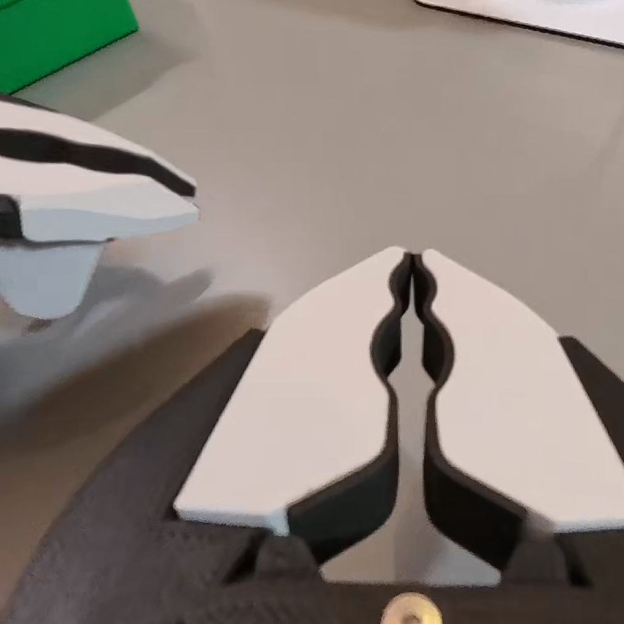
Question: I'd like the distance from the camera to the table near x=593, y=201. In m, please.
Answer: 0.218 m

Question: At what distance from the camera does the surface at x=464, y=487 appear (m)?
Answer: 0.068 m

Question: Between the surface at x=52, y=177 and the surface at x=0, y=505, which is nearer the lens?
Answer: the surface at x=52, y=177

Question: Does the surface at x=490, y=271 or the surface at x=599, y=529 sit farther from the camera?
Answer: the surface at x=490, y=271

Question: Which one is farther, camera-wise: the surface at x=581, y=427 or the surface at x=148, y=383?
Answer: the surface at x=148, y=383

